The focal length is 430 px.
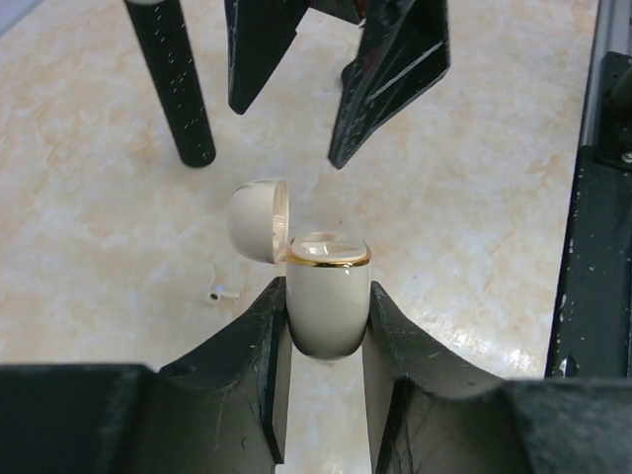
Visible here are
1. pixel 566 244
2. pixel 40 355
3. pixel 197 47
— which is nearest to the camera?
pixel 40 355

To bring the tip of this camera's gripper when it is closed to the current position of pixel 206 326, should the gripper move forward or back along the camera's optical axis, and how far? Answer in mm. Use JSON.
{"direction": "forward", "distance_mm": 229}

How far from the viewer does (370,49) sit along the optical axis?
0.601ft

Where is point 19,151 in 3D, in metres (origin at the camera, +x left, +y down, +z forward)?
(0.315, -0.091, 0.456)

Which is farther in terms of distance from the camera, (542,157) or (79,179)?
(542,157)

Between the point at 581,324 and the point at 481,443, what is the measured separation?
0.427 m

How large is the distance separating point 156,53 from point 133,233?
0.172m

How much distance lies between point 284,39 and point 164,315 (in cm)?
25.5

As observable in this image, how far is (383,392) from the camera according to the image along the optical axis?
0.083 m

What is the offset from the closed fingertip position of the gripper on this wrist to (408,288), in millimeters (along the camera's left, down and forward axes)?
(-84, 30, 253)

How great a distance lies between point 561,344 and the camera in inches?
15.02

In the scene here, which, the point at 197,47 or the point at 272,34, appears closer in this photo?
the point at 272,34

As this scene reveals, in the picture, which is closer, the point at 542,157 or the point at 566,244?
the point at 566,244

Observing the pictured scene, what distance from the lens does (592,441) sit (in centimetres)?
3.0

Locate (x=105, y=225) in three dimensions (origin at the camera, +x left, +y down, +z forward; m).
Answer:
(0.206, -0.011, 0.420)

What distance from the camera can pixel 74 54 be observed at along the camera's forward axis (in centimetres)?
52.6

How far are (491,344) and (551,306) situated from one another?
75mm

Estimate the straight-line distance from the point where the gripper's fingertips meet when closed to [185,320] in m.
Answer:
0.265

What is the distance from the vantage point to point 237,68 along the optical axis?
236 millimetres

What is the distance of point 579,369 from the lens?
37.1 centimetres

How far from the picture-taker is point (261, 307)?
0.114 meters

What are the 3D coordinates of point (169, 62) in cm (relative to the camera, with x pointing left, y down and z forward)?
(11.5, -13.7, 33.7)

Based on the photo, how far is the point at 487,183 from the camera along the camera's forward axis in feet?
1.522

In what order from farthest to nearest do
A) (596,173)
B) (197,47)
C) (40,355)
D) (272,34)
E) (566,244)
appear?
1. (197,47)
2. (596,173)
3. (566,244)
4. (40,355)
5. (272,34)

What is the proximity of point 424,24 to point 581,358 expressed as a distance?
1.098 feet

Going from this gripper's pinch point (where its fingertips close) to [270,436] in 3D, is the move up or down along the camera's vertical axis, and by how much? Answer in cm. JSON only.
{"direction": "down", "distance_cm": 2.2}

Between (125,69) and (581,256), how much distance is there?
55.4cm
